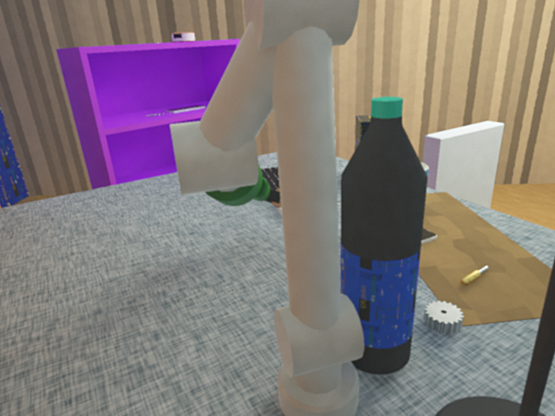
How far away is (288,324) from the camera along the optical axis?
0.37m

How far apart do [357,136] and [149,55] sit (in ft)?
3.12

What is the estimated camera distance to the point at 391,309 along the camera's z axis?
426 millimetres

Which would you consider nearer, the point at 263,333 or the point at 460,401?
the point at 460,401

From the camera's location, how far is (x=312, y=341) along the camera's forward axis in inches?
14.47

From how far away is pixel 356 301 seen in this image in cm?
43.7

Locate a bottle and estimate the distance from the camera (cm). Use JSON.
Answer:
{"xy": [382, 237], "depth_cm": 39.2}

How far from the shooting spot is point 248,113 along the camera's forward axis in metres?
0.33

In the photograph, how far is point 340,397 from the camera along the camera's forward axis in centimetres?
39.6

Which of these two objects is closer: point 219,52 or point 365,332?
point 365,332

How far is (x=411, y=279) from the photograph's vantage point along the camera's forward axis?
16.60 inches

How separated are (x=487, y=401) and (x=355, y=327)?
0.16 meters

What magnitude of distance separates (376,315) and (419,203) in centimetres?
13.4

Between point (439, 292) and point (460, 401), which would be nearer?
point (460, 401)

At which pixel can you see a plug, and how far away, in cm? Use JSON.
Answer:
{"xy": [473, 276], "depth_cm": 61.5}

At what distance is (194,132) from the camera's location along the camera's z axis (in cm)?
35.2

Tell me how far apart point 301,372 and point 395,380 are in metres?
0.14

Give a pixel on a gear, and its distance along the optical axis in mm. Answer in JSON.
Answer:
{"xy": [443, 317], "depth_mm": 520}

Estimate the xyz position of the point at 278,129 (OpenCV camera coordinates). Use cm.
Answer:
(0.1, -6.5, 32.5)

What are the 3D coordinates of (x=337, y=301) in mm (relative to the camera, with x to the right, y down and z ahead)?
(57, 89, 374)
